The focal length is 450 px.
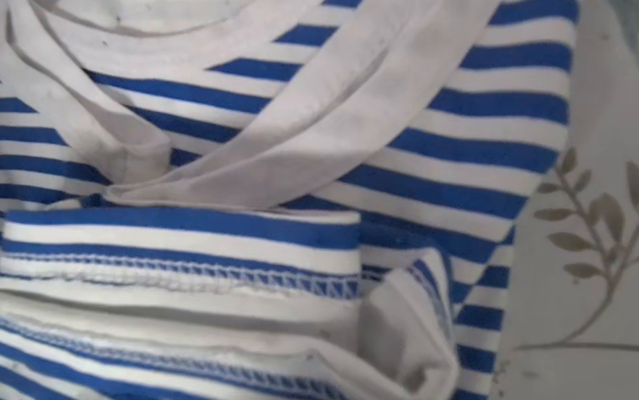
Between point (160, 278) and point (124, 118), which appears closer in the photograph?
point (160, 278)

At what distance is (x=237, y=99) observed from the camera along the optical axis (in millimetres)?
130

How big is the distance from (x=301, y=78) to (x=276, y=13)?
0.02 m

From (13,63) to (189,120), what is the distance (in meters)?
0.07

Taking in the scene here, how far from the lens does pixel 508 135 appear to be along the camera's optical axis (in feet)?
0.37

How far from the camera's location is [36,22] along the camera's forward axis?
0.452 ft

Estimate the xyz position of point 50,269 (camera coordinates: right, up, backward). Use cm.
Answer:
(-7.4, -1.8, -11.2)

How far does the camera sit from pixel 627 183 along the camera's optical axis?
0.375 feet

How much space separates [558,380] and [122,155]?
127mm

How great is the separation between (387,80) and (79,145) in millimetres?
94

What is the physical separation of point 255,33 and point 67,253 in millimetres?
77

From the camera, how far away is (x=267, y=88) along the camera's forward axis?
12.9cm

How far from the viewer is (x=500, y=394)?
4.53 inches

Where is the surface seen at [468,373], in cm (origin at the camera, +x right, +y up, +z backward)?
(3.4, -3.9, -11.0)

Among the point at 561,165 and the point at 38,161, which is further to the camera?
the point at 38,161

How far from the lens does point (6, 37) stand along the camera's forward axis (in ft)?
0.46

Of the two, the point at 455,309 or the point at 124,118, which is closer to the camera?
the point at 455,309

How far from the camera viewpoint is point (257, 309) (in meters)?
0.11

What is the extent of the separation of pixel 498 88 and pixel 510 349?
0.06 metres

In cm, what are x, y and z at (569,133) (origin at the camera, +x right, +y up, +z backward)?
(5.7, 1.4, -11.7)

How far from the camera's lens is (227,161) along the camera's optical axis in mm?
123
